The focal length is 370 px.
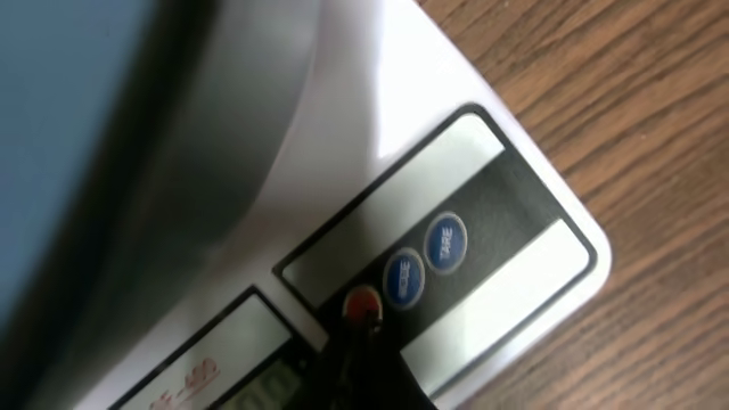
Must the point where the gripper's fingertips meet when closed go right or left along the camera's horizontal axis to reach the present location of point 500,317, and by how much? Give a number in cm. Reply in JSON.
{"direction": "right", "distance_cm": 3.7}

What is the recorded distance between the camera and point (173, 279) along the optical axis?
0.10 metres

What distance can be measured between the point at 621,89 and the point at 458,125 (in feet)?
0.19

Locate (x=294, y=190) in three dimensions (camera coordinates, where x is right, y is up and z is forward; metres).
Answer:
(-0.018, 0.004, 0.096)

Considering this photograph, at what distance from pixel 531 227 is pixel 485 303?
0.02 m

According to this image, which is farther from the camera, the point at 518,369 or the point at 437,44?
the point at 518,369

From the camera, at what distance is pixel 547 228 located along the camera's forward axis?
0.314ft

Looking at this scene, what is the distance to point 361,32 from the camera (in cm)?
9.4

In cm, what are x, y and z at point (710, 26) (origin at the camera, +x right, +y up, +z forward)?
(10.2, 5.3, 10.9)

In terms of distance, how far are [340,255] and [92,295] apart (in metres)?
0.07

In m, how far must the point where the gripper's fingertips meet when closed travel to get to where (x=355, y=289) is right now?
0.01

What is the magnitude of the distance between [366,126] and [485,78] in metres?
0.05

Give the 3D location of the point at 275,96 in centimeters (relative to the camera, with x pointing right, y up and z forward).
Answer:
(-2.4, 2.9, 9.8)

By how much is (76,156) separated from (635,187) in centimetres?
16.1

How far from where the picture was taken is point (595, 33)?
0.364ft

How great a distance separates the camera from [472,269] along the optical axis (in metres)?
0.10

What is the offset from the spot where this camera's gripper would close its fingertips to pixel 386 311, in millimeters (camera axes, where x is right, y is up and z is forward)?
(6, 6, 2)

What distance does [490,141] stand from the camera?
9.3 cm

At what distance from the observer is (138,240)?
101 mm

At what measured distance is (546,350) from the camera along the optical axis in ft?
0.37

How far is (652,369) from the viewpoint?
0.363 ft

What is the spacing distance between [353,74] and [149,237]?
0.07m

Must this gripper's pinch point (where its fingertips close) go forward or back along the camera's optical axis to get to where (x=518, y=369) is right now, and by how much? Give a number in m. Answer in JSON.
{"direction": "forward", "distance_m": 0.018}
